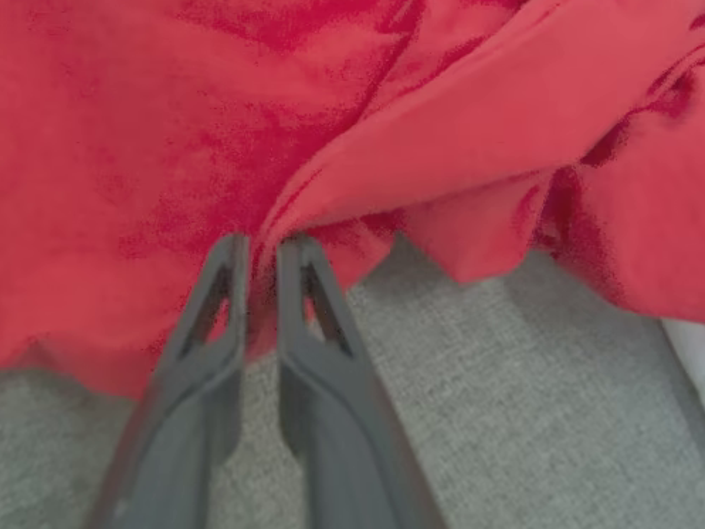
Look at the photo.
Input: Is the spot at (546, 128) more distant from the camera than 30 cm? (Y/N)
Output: N
